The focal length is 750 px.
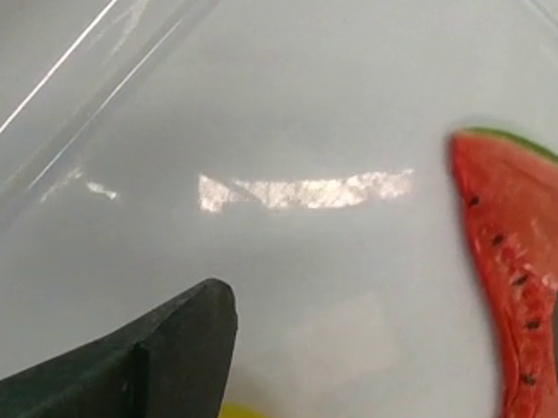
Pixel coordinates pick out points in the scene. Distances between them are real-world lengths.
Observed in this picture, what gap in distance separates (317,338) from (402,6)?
0.130 meters

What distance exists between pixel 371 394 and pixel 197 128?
11.8 cm

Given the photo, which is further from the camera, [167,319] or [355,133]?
[355,133]

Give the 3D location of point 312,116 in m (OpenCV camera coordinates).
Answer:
(0.013, -0.034, 0.278)

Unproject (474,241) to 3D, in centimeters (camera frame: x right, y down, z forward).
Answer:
(7.5, 1.3, 27.9)

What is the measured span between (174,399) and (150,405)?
10 millimetres

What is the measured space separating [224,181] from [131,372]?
174 mm

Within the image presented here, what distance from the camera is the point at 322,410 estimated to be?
0.283m

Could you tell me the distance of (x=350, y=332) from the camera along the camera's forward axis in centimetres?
28.3

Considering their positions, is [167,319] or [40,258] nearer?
[167,319]

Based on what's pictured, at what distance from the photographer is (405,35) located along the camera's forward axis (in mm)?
282

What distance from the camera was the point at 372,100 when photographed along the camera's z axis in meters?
0.281

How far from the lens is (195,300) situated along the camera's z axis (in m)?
0.132

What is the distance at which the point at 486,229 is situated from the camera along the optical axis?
276 millimetres

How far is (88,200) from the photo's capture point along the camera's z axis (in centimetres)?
26.8

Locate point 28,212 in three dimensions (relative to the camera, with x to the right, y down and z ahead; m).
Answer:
(-0.080, 0.001, 0.265)

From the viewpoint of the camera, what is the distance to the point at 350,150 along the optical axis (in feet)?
0.919

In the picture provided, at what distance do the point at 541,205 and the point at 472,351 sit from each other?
0.066 meters

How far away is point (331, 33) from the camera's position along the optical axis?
278 mm

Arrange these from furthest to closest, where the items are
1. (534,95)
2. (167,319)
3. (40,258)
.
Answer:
(534,95) > (40,258) > (167,319)

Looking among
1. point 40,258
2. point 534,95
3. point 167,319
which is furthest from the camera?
point 534,95

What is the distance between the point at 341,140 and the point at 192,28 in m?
0.065

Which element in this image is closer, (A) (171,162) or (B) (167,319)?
(B) (167,319)
